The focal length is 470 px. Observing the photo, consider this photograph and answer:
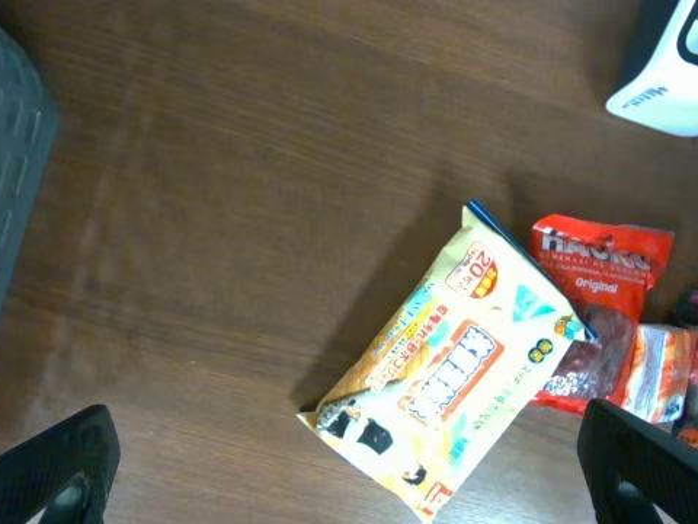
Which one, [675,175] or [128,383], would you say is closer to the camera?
[128,383]

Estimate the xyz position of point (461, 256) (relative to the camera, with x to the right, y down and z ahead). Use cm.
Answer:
(8.2, -0.4, 34.5)

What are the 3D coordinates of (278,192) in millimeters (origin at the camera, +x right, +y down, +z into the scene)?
(-55, -54, 370)

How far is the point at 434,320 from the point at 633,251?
0.167 meters

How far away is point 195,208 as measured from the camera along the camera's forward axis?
36.5 cm

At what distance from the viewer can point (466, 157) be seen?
0.382 m

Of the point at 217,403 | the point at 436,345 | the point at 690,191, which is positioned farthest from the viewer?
the point at 690,191

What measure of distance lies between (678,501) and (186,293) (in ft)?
1.134

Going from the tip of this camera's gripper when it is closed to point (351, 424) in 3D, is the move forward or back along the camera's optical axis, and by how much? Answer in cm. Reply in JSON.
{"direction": "forward", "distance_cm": 25.0}

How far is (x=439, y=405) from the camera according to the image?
0.346 meters

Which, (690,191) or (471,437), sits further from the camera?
(690,191)

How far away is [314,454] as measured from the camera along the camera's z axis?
378 mm

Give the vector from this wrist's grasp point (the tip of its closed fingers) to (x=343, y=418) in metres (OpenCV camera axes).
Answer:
(-0.003, 0.081, 0.251)

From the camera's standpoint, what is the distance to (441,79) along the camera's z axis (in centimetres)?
37.9

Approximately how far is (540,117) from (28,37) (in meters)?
0.402

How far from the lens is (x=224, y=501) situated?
373 millimetres

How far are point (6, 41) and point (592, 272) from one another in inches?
16.36

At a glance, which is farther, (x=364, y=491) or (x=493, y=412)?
(x=364, y=491)

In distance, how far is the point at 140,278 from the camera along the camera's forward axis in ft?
1.191

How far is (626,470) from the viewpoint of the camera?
80 mm

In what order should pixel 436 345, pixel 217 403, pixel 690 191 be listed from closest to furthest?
pixel 436 345 → pixel 217 403 → pixel 690 191

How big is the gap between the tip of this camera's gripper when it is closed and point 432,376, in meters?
0.260

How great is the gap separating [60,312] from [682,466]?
39.5 cm

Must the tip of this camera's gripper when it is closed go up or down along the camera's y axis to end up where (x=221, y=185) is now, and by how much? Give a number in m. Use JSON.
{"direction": "up", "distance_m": 0.093}

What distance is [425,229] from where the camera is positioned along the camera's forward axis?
0.381m

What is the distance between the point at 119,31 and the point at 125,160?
0.323 feet

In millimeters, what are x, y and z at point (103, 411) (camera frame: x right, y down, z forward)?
(-47, 29, 90)
